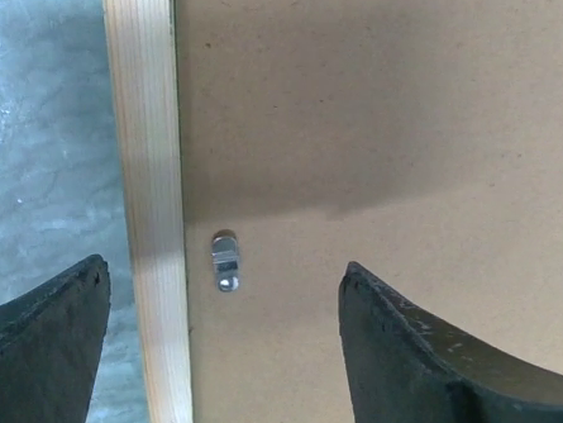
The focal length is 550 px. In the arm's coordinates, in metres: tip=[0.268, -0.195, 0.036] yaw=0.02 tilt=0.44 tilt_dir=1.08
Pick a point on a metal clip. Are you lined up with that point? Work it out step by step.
Metal clip: pixel (223, 245)
Spot straight below the gripper: (210, 226)
Offset right in the image ≈ 0.004 m
Offset up in the image ≈ -0.007 m
Image right, in the arm's axes = (cos(yaw), sin(yaw)) = (cos(0.02), sin(0.02)) = (1.000, 0.020)
Image up, in the arm's axes = (-sin(yaw), cos(yaw)) = (-0.020, 1.000)
Move = offset right × image right + offset up × image up = 0.004 × (1.000, 0.020) + (-0.007) × (-0.020, 1.000) = (0.004, -0.007) m
New position = tip + move = (0.268, -0.195) + (0.004, -0.007) = (0.272, -0.202) m
Distance to move = √(0.004² + (-0.007)²) = 0.008 m
Lined up (within 0.02 m)? 0.008 < 0.02, so yes
